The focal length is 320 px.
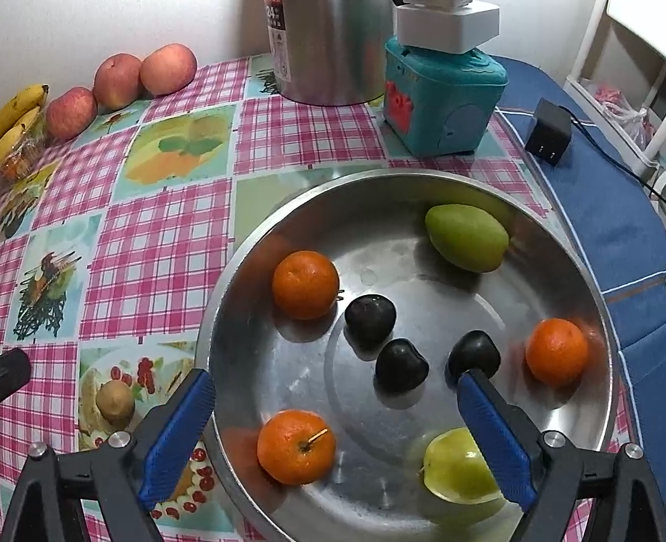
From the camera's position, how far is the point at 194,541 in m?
0.118

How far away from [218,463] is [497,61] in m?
0.568

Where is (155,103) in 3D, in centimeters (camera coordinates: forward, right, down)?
(31.6, -21.8, -20.9)

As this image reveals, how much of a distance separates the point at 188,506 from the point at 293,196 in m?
0.215

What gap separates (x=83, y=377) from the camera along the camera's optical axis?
0.163 meters

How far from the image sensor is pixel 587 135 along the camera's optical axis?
27.5 centimetres

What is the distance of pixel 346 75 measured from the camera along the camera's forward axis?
0.857 feet

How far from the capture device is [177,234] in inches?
8.47

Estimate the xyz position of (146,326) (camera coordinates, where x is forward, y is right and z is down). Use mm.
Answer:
(182, -121, 35)

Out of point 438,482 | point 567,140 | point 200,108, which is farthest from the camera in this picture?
point 200,108

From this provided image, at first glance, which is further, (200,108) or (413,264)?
(200,108)

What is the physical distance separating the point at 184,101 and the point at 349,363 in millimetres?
335

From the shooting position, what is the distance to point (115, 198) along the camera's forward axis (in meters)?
0.238

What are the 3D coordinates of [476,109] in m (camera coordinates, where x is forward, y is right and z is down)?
(0.204, 0.107, -0.122)

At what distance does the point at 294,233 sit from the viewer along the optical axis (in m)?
0.184

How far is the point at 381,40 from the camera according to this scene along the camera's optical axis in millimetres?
239

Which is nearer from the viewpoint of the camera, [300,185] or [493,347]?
[493,347]

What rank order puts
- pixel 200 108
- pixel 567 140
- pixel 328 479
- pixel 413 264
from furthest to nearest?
pixel 200 108 → pixel 567 140 → pixel 413 264 → pixel 328 479

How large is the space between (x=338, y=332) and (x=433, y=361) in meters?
0.057

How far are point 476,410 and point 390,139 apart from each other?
0.757 ft

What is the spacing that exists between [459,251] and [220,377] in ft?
0.478

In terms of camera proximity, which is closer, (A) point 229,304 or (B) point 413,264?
(A) point 229,304

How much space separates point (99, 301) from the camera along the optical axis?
0.191m
